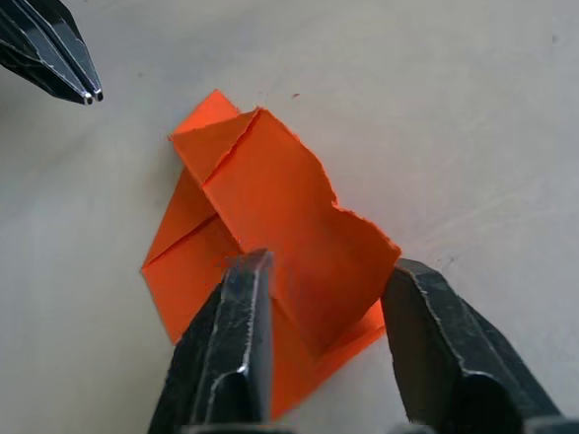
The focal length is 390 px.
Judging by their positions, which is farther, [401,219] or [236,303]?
[401,219]

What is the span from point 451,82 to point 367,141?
4.3 cm

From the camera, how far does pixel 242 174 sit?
13.3 cm

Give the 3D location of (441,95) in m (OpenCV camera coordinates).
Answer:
(0.060, -0.048, 0.150)

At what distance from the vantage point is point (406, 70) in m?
0.16

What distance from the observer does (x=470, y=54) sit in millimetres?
157

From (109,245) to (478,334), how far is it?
0.15 meters

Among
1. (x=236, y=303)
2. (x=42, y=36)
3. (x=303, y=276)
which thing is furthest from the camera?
(x=42, y=36)

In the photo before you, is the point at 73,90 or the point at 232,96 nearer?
the point at 73,90

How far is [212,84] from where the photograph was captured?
0.639ft

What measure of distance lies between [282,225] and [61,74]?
101 mm

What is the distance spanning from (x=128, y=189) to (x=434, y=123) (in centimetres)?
13.7

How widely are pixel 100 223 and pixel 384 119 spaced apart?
5.24 inches

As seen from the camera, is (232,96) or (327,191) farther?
(232,96)

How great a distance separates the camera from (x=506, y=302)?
0.11m

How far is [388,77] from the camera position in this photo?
0.533 ft

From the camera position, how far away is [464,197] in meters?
0.13

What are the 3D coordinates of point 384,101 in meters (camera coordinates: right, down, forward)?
(0.039, -0.047, 0.156)

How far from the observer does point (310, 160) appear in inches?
5.00

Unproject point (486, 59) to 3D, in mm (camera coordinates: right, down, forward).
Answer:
(80, -64, 153)

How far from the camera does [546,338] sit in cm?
10.1

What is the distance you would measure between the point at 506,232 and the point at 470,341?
6.9 centimetres

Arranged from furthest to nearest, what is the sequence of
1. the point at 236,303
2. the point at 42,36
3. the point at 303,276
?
the point at 42,36 → the point at 303,276 → the point at 236,303
